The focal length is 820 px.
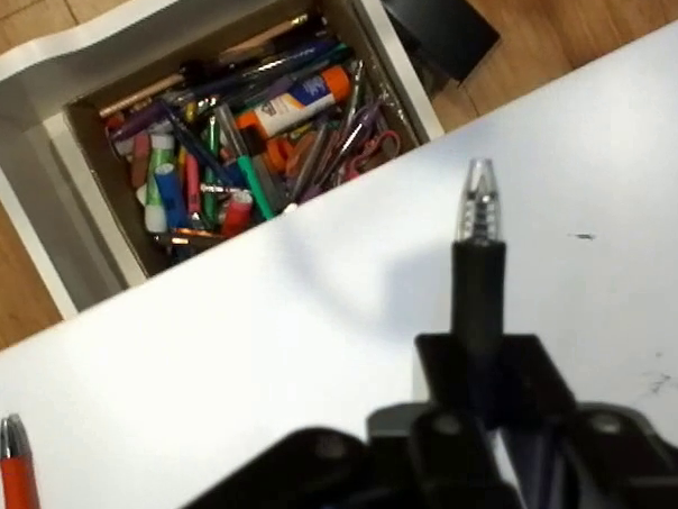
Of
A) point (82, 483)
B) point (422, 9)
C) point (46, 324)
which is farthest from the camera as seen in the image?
point (46, 324)

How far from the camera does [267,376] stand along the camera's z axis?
0.343 m

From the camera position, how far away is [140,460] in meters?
0.342

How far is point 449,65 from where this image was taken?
3.141ft

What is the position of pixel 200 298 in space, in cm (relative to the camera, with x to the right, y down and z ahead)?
(-5.8, 1.8, 34.3)

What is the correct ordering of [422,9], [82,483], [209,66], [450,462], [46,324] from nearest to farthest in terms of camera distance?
[450,462] < [82,483] < [209,66] < [422,9] < [46,324]

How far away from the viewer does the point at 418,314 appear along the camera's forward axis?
344 millimetres

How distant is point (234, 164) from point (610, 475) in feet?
1.915

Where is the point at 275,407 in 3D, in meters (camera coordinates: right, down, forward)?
(-0.027, 0.064, 0.343)

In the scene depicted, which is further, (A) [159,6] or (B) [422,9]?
(B) [422,9]

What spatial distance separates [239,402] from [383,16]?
372 millimetres

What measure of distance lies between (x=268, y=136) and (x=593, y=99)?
1.199 feet

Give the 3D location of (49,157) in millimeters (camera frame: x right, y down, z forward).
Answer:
(-254, -84, 726)

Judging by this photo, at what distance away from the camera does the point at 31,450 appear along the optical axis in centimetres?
34.1

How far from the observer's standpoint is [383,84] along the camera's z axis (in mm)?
646

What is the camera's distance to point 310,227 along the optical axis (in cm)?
34.4

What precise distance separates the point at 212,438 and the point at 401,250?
112 millimetres

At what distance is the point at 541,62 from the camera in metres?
1.091

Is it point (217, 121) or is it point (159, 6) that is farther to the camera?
point (217, 121)

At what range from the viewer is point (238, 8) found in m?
0.659

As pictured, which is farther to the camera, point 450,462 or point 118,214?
point 118,214

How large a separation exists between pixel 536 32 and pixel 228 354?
870 millimetres

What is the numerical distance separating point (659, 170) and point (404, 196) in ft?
0.347
